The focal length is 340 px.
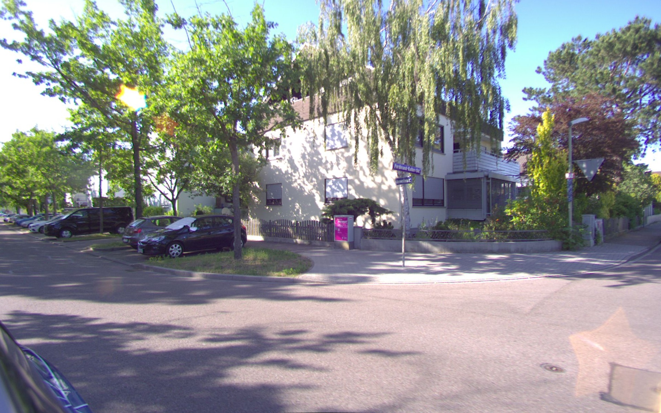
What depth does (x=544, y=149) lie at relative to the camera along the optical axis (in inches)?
654

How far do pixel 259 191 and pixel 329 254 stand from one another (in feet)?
36.3

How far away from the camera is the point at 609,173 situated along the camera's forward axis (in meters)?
13.5

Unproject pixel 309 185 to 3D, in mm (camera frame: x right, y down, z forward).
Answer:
(-867, -1056, 18795)

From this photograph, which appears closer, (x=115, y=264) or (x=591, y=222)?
(x=115, y=264)

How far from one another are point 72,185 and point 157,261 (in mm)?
33176

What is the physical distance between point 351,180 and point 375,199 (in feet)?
5.52

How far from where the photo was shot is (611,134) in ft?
45.7

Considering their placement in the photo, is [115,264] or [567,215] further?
[567,215]

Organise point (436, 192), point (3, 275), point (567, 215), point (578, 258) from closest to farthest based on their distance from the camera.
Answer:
point (3, 275) → point (578, 258) → point (567, 215) → point (436, 192)

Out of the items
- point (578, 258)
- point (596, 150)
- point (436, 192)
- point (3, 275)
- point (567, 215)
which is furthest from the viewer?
point (436, 192)

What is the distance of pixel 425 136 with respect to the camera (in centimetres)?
1145

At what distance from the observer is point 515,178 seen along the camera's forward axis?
19.8m

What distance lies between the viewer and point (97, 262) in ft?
38.8

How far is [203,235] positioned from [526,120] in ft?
48.4

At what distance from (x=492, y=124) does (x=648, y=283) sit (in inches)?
234

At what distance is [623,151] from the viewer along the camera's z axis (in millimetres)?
13987

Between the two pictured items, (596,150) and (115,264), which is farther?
(596,150)

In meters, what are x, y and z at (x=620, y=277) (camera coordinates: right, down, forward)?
(6.82, 1.61, 7.94)

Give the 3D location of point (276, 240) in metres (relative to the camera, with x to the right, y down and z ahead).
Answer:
(-2.32, 1.60, 16.19)

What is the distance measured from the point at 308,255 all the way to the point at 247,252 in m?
2.14

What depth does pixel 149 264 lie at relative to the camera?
10362 millimetres

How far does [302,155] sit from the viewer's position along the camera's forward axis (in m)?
19.3
